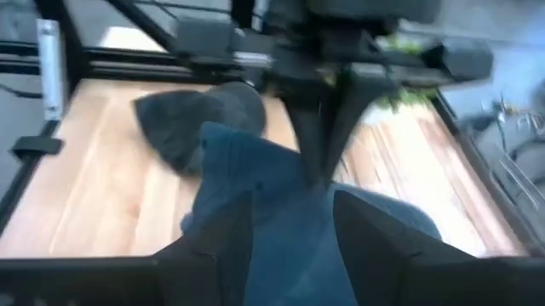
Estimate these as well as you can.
**Compare the depth of point column 194, row 157 and point column 16, row 272; which is closer to the camera?**
point column 16, row 272

**Compare the depth of point column 461, row 154 and point column 129, row 137; which is closer to the camera?**
point column 129, row 137

**Compare the depth of point column 163, row 75 and point column 48, row 41; which is closer to the camera?**
point column 48, row 41

**Find the distance between point column 48, row 41 and point column 194, row 157.**
301 millimetres

**If I'm looking through this camera, how far away is point column 103, row 121?**
451 millimetres

**dist point column 16, row 272 to point column 163, row 75?**
543 millimetres

